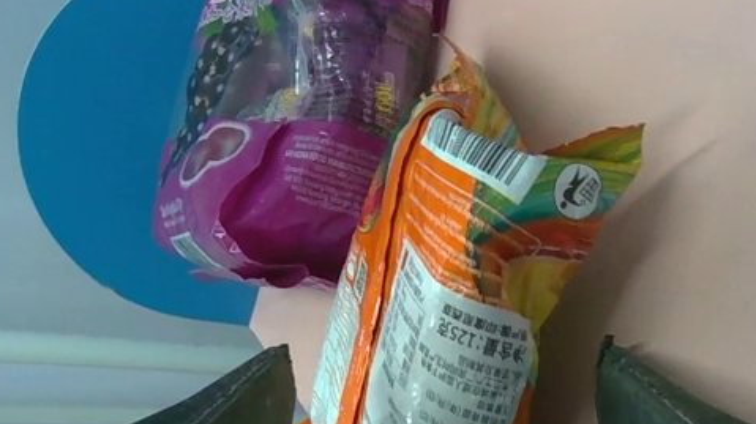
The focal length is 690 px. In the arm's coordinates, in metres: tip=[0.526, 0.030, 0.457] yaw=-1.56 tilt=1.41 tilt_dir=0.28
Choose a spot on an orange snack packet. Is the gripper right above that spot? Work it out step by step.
Orange snack packet: pixel (445, 405)
Where the gripper would land: (444, 357)
Error right in the image ~ 0.007 m
Error up in the image ~ -0.012 m
Image right, in the arm's axes = (cos(yaw), sin(yaw)) = (cos(-1.56), sin(-1.56)) = (0.011, -1.000)
Image up, in the arm's axes = (-sin(yaw), cos(yaw)) = (1.000, 0.011)
Move = error right * image right + error up * image up = 0.007 * (0.011, -1.000) + (-0.012) * (1.000, 0.011) = (-0.012, -0.007) m
Target = tip + move = (0.526, 0.030) + (-0.012, -0.007) = (0.514, 0.023) m
Distance to move = sqrt((-0.012)**2 + (-0.007)**2) = 0.014 m
Lined up (within 0.02 m)? 0.014 < 0.02, so yes
